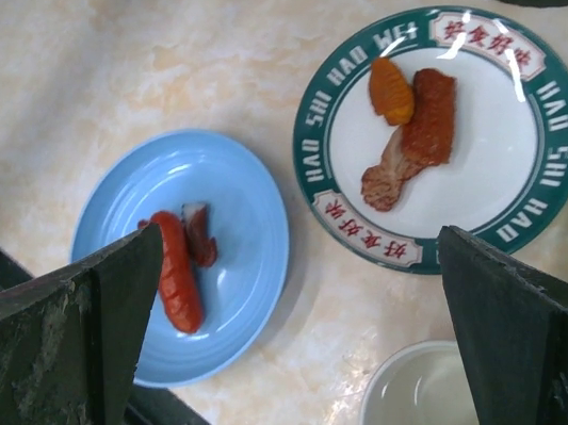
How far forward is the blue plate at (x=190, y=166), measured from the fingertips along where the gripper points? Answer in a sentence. Ignoring sideways offset, the blue plate at (x=190, y=166) is ahead of the fingertips along the gripper's axis by 17.9 centimeters.
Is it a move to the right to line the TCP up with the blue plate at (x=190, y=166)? Nope
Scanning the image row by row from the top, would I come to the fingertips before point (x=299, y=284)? Yep.
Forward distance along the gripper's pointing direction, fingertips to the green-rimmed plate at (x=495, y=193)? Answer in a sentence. Moving straight along its axis, the tool tip reaches the level of the green-rimmed plate at (x=495, y=193) after 11.1 centimeters.
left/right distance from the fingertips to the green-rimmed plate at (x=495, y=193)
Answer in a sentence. The lateral move that lines the hand up with the green-rimmed plate at (x=495, y=193) is 12.9 centimeters to the right.
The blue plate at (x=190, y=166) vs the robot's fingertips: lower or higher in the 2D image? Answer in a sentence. The blue plate at (x=190, y=166) is higher in the 2D image.
